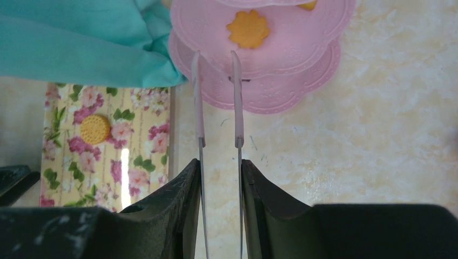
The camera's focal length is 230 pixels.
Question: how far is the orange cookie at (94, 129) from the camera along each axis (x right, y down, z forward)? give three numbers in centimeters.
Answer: (-21.4, -0.3, 36.9)

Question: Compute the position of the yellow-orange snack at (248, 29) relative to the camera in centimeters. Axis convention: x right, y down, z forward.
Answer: (2.1, -10.9, 25.1)

